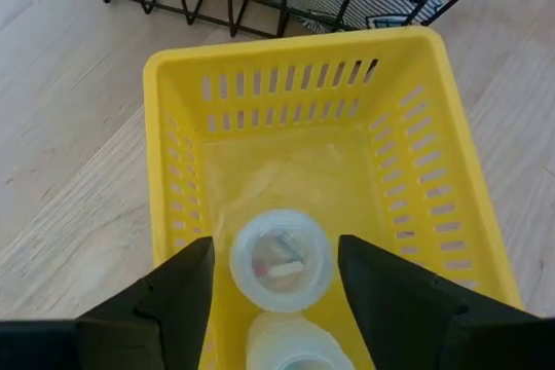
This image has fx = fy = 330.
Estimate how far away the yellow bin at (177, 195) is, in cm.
11.0
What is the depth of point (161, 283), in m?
0.07
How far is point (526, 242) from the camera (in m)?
0.16
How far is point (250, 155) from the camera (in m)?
0.17
